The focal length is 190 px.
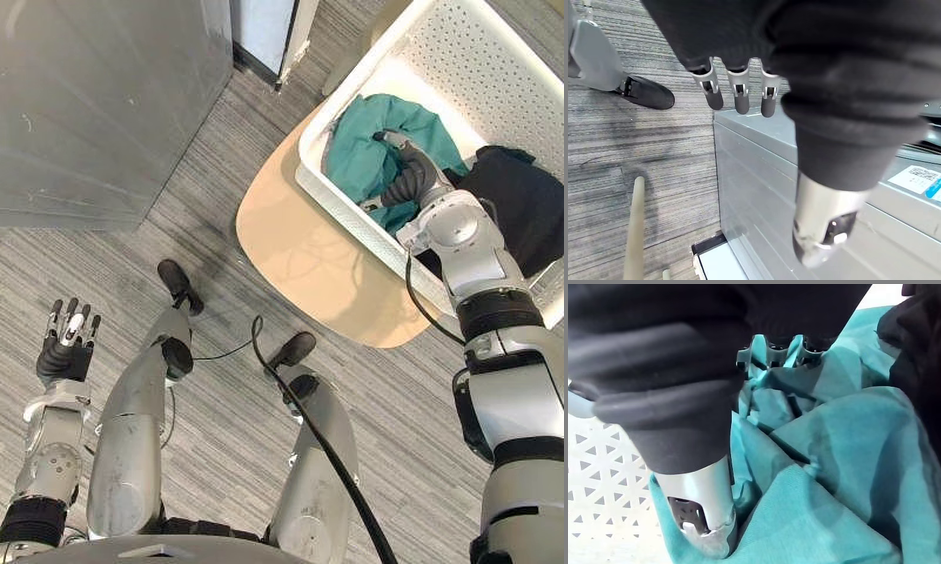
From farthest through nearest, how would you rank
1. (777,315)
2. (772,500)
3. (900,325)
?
(900,325), (772,500), (777,315)

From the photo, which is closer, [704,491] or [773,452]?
[704,491]

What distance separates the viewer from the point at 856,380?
12.6cm

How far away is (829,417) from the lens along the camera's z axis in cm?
10.2

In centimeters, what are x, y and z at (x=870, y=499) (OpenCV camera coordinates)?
(5.8, 3.8, 9.2)

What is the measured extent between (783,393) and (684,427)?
3.66 inches

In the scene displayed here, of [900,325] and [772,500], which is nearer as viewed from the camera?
[772,500]

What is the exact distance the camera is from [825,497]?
8.8cm

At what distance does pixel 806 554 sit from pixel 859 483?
0.143ft

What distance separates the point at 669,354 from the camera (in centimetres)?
4.4

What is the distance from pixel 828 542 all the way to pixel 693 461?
0.220ft

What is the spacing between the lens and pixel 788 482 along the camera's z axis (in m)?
0.091

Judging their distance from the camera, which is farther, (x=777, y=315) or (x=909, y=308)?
(x=909, y=308)

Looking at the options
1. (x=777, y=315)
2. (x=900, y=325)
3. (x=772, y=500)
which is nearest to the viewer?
(x=777, y=315)

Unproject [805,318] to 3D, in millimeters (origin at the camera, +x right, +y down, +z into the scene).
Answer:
(19, -39, 69)

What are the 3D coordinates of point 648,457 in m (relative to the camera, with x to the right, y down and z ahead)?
(-0.035, 0.011, 0.062)

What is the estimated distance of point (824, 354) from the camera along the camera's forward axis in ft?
0.446

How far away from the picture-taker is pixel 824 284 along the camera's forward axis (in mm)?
56

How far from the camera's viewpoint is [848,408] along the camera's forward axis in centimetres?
10.1

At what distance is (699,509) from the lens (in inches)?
2.67

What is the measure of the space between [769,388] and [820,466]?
0.219 ft

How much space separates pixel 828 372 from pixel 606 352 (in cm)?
12.5

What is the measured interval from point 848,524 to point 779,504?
0.031 metres
